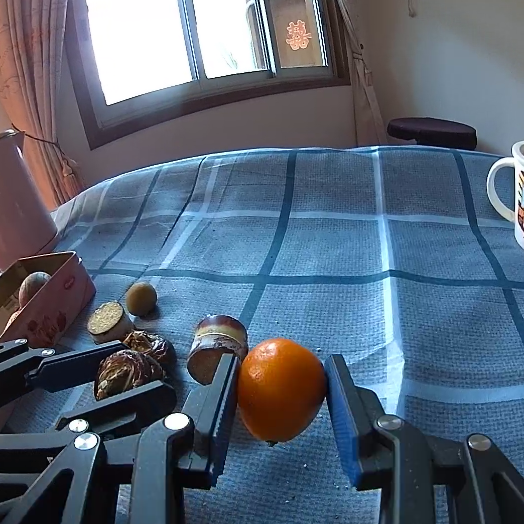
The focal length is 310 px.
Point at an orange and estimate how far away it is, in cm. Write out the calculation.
Position in the image: (282, 380)
Edges: (239, 373), (319, 409)
Apparent span = √((319 − 239)² + (409 − 373)²) = 88 px
Physical span ≈ 3.2 cm
Depth = focal length × physical span ÷ apparent span = 310 × 3.2 ÷ 88 = 11.3 cm
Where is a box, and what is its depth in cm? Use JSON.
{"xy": [68, 291], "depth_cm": 24.8}
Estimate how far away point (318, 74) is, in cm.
176.4
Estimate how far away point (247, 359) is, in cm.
11.4
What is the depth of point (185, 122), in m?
1.226
